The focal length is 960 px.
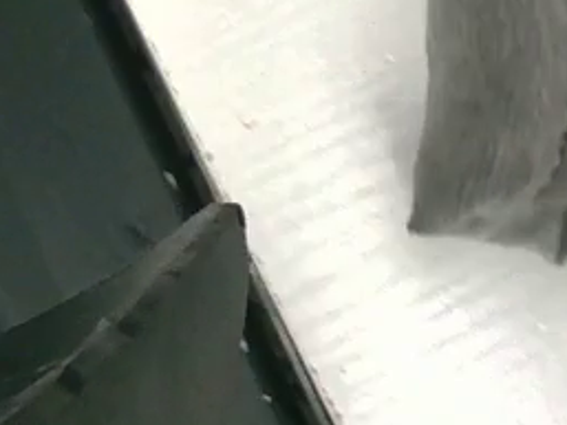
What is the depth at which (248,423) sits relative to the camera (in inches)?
9.08

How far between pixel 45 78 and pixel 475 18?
11.1cm

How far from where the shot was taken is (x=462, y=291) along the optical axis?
0.208 m

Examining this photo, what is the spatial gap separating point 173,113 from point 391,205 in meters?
0.054

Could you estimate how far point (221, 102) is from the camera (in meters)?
0.217

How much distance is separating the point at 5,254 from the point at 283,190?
7.2 cm

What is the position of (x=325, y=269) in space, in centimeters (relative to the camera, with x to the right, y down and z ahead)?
(0.9, 1.2, 21.7)

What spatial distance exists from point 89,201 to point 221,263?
10.4 cm

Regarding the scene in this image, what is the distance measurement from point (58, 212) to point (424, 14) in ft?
0.324

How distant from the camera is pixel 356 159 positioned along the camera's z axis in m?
0.209

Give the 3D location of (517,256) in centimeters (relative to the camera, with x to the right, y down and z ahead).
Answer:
(4.9, 0.9, 20.2)

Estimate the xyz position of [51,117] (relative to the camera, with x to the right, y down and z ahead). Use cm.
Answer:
(-5.4, -2.3, 23.2)

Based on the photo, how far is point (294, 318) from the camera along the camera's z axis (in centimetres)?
22.2

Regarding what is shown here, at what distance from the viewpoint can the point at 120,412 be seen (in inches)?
3.79

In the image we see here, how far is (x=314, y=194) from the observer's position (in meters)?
0.214

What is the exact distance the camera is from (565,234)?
0.640ft

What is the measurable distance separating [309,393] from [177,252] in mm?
108

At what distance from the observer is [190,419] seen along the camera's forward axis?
0.121 metres
